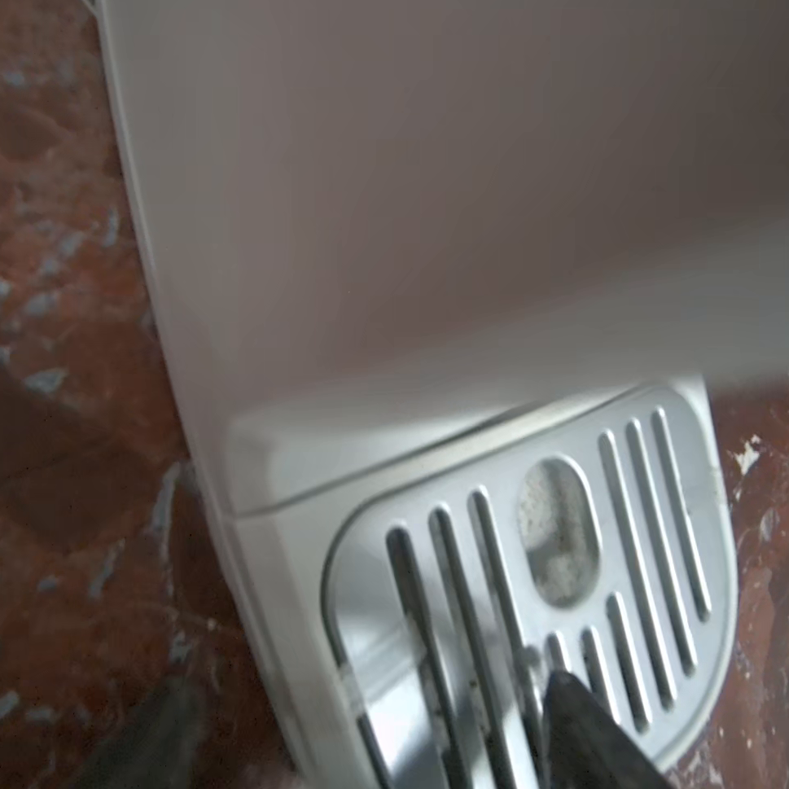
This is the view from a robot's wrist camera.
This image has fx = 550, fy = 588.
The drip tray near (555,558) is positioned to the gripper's right.
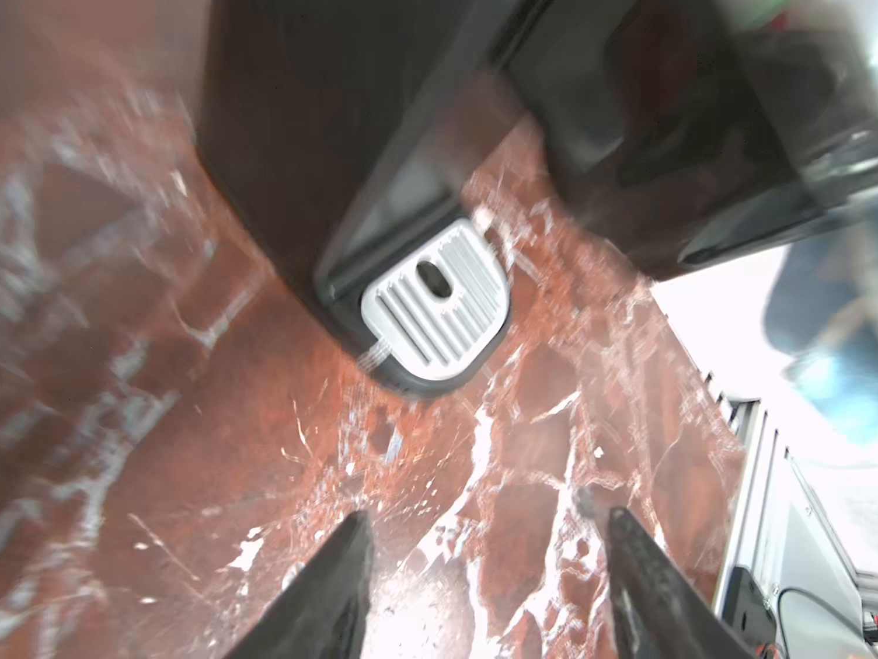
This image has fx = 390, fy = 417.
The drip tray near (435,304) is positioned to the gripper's left.
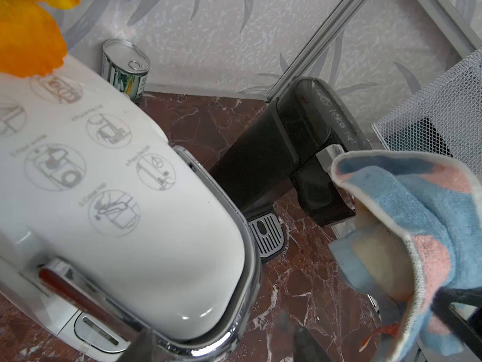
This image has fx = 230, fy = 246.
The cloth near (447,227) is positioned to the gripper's right.
